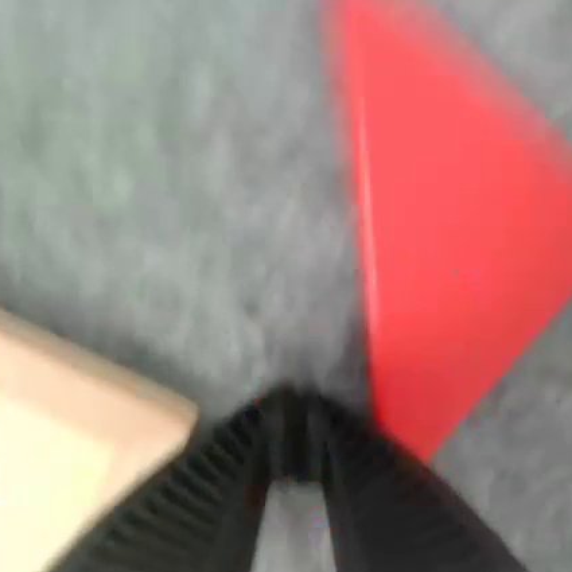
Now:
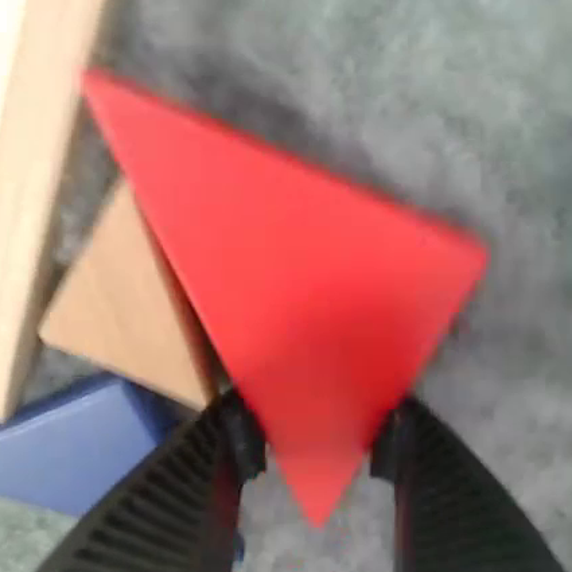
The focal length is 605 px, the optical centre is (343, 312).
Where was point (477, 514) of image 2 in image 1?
on the gripper
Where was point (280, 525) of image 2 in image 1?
out of view
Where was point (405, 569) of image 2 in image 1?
on the gripper
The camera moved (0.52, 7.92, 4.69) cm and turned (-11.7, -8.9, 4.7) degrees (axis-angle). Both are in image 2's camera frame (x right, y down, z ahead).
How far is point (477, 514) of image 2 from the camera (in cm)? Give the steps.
Match in image 1: it moves with the camera, so can't triangulate
Depth by eye: about 9.1 cm
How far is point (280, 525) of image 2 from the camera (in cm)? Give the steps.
Match in image 1: out of view, so can't triangulate
Depth by eye: about 13.3 cm
